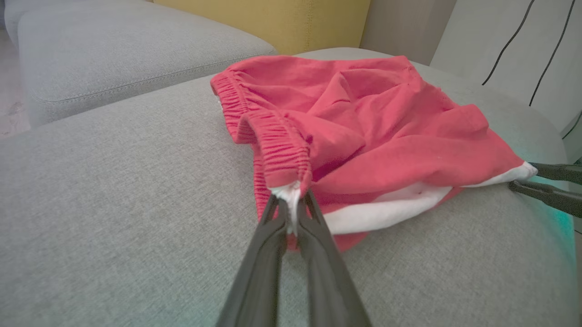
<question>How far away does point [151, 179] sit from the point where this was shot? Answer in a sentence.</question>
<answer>From where the picture was taken, point [151, 179] is about 6.3 in away.</answer>
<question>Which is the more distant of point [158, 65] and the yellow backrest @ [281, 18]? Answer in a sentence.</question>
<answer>When point [158, 65] and the yellow backrest @ [281, 18] are compared by camera distance, the farther is the yellow backrest @ [281, 18].</answer>
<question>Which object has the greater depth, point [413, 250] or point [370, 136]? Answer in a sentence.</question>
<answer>Seen from the camera, of point [413, 250] and point [370, 136] the further one is point [370, 136].</answer>
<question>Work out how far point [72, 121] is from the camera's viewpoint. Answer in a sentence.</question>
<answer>The distance between the lens and point [72, 121] is 8.3 in.</answer>
